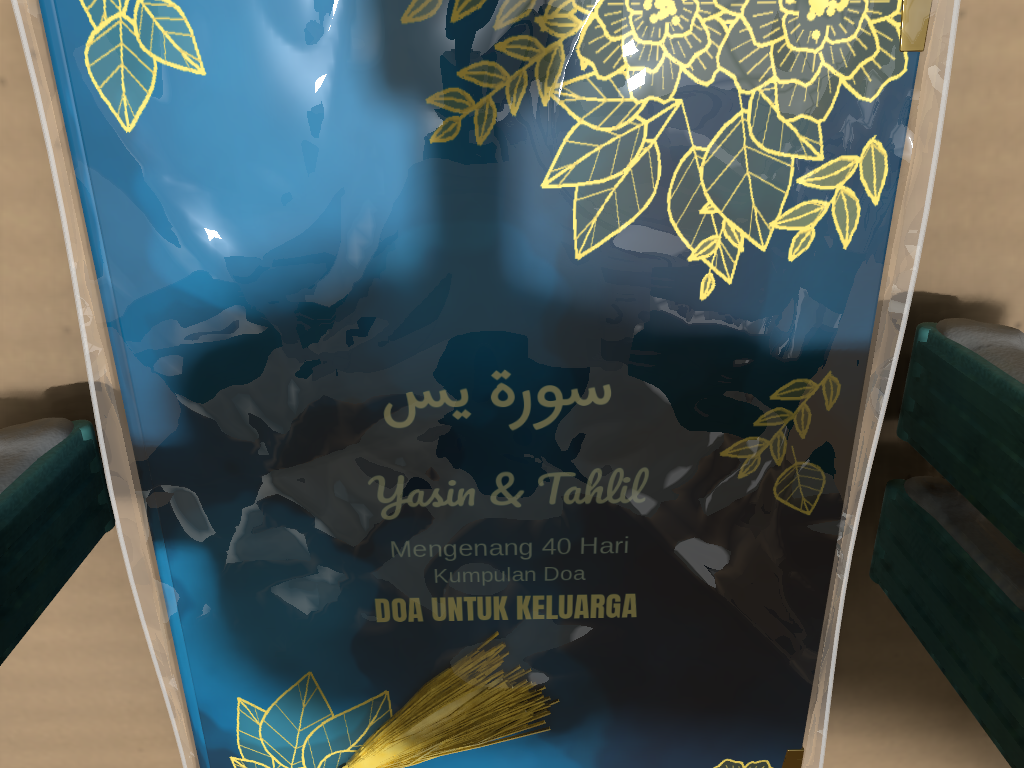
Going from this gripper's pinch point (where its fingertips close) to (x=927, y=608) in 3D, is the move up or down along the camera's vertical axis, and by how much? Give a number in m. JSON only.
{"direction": "down", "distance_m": 0.020}

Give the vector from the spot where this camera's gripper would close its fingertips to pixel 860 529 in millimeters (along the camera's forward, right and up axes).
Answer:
(20, 64, -14)

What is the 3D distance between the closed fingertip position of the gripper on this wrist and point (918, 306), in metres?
0.071

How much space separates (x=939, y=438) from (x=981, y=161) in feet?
0.140

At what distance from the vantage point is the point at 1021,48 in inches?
4.67

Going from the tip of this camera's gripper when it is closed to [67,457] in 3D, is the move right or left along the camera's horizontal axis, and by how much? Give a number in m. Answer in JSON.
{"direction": "left", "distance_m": 0.061}

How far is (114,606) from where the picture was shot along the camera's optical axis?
15.3 centimetres

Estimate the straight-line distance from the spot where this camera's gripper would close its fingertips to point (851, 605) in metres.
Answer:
0.076

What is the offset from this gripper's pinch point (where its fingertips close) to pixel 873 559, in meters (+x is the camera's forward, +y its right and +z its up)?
(0.006, 0.060, -0.016)

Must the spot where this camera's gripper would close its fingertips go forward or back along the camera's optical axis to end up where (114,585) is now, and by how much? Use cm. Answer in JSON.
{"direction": "forward", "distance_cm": 2.1}

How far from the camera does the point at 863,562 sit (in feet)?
0.500

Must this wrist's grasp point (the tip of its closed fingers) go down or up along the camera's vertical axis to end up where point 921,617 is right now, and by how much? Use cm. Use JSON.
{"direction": "down", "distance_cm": 2.2}

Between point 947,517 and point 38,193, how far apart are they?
0.460 ft

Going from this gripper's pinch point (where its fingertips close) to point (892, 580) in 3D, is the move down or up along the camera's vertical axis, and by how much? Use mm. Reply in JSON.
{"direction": "down", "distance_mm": 18}

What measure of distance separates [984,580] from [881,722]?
7.4 cm

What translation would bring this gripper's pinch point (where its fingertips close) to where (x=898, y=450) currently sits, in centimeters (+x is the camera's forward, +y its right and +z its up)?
(1.4, 6.8, 0.1)

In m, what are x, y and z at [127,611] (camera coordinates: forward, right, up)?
(0.153, -0.070, -0.041)

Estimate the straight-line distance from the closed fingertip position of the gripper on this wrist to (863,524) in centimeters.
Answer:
6.8

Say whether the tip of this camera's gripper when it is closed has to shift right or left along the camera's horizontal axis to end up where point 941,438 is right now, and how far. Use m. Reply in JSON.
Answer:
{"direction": "right", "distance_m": 0.061}

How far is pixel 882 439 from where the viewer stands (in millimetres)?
143
